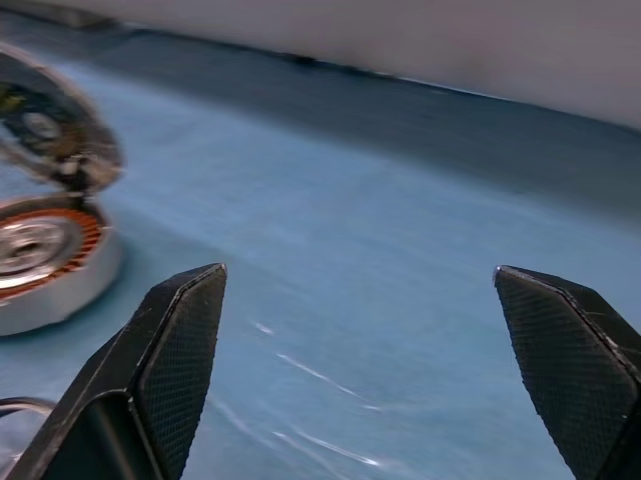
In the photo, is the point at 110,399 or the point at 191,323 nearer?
the point at 110,399

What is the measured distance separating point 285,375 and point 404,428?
0.060m

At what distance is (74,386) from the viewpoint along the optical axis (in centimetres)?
6.2

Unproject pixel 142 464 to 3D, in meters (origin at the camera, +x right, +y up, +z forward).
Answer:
(-0.028, -0.036, 0.062)

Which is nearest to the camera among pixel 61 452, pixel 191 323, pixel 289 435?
pixel 61 452

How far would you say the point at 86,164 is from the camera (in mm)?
215

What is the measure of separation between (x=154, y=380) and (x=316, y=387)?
0.136 metres

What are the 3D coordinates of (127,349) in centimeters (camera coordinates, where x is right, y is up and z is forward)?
(-3.2, -1.8, 6.6)

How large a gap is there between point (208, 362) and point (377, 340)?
13.7cm

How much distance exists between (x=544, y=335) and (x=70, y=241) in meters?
0.226

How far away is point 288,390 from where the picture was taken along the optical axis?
0.617ft

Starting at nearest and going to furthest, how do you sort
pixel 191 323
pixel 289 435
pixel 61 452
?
pixel 61 452, pixel 191 323, pixel 289 435

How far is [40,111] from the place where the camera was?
198mm

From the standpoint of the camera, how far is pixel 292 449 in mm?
167

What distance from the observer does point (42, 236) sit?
0.704ft

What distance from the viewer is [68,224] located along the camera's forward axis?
223 millimetres

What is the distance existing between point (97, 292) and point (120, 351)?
0.181 metres

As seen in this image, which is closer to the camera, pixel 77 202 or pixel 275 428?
pixel 275 428

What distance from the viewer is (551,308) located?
80 mm

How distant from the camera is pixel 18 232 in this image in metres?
0.215

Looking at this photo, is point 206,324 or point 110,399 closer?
point 110,399

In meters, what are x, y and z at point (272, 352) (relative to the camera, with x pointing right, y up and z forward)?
(-0.023, -0.057, 0.203)
